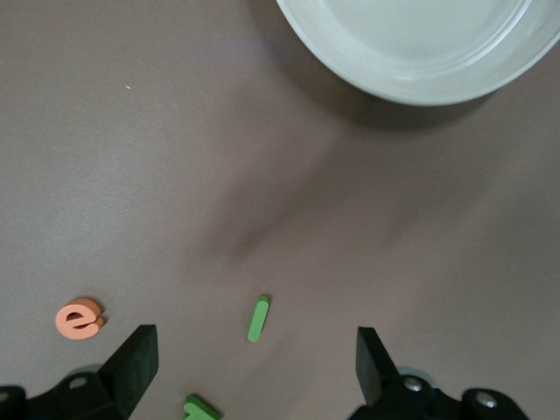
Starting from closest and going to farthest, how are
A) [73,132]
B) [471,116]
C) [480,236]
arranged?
[73,132], [471,116], [480,236]

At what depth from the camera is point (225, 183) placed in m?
0.215

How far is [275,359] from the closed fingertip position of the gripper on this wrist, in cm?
9.9

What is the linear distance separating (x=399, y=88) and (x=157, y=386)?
25.8cm

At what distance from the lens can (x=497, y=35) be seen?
0.674 feet

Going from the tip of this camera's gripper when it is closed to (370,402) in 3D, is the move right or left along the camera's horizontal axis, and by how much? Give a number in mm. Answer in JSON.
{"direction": "right", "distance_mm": 42}

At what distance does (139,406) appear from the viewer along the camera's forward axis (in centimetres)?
24.6

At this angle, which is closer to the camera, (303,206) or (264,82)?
(264,82)

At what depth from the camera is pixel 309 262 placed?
0.234 meters

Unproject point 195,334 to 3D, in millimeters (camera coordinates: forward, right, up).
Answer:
(237, -61, -87)

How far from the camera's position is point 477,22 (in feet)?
0.673

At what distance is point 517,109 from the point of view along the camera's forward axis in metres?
0.224

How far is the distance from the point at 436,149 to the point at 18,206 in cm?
26.8

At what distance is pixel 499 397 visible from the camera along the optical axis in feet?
0.310

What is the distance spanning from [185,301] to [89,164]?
10.7 cm

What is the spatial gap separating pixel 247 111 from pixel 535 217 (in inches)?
8.64

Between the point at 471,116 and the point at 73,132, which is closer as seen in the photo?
the point at 73,132

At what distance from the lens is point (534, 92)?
0.729 feet

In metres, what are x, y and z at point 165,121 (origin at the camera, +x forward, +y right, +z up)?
(0.203, -0.070, 0.054)

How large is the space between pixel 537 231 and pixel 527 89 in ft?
0.336

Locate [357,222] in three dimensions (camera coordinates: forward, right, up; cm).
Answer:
(23.1, 5.1, -0.8)

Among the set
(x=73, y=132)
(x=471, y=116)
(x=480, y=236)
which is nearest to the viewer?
(x=73, y=132)

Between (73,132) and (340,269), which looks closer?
(73,132)

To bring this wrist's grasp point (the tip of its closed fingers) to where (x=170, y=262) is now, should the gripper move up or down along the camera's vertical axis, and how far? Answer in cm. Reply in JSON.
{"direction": "up", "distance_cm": 2.6}

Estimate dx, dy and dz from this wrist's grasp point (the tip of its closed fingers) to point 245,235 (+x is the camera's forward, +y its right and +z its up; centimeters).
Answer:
(6.1, -1.4, 4.4)

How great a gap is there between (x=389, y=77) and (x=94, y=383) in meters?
0.203

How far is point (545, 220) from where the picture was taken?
24.6cm
